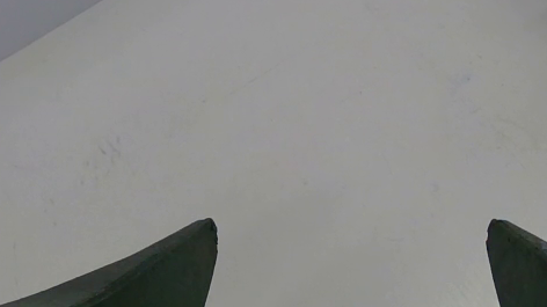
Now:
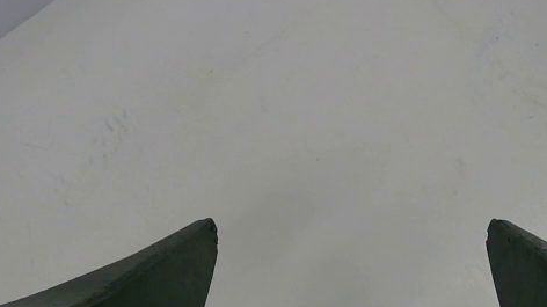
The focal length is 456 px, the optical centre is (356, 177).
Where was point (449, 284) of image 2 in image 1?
[427, 297]
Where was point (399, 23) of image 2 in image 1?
[381, 63]
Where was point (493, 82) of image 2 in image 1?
[465, 117]
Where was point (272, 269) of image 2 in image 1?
[261, 285]
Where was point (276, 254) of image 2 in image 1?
[264, 271]
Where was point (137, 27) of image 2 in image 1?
[132, 58]
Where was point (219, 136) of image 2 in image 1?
[211, 160]
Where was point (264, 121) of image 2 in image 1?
[255, 147]
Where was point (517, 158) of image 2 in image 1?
[487, 183]
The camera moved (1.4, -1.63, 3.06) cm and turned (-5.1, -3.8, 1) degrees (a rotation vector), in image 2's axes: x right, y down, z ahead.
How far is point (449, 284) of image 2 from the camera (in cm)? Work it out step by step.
In image 1: (427, 297)
Lens distortion: small
With the camera's turn undone = (427, 297) rotated by (5.1, 3.8, -1) degrees = (458, 254)
Shift in y = 254 - 284 = -30 px
Pixels from centre = 254 - 177 = 77 px
Depth = (focal length × move down - pixels from centre × move ahead) / shift = (456 × (-1.63) - 77 × 3.06) / (-30) = (-743.28 - 235.62) / (-30) = -978.9 / (-30) = 32.6 cm
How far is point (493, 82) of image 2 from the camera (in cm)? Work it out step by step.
In image 1: (465, 117)
Lens distortion: small
With the camera's turn undone = (465, 117) rotated by (5.1, 3.8, -1) degrees = (498, 71)
Shift in y = 71 - 82 = -11 px
Pixels from centre = 71 - 177 = -106 px
Depth = (focal length × move down - pixels from centre × move ahead) / shift = (456 × (-1.63) - (-106) × 3.06) / (-11) = (-743.28 - (-324.36)) / (-11) = -418.92 / (-11) = 38.1 cm
